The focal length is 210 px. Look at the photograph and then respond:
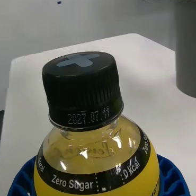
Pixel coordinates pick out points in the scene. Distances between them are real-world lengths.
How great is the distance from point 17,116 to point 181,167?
38.4 centimetres

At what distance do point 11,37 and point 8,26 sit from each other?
0.080 m

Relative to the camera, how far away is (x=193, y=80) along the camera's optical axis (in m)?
0.479

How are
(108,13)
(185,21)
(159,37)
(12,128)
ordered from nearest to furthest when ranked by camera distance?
(185,21) → (12,128) → (108,13) → (159,37)

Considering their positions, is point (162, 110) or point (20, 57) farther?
point (20, 57)

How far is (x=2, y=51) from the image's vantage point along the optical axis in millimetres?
1612

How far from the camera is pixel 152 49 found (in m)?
0.805

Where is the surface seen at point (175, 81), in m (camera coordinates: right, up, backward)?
(0.217, 0.047, -0.577)

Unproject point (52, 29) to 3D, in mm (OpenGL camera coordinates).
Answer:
(-370, 556, -1663)

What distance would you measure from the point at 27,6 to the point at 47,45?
330 mm

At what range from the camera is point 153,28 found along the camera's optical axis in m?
1.993

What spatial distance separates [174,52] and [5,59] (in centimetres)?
136.1

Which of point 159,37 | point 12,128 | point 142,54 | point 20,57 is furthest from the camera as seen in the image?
point 159,37

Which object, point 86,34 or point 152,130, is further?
point 86,34

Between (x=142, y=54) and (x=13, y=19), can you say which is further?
(x=13, y=19)

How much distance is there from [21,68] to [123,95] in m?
0.438

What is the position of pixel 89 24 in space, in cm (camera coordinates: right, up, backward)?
(-7.4, 63.0, -174.9)

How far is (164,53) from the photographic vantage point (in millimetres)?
754

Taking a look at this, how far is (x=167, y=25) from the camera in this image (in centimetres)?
203.8

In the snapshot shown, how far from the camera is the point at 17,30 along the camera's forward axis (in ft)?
5.171

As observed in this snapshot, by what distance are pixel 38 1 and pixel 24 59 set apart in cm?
88.3

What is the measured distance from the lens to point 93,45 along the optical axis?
925mm

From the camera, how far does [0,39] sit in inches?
61.67
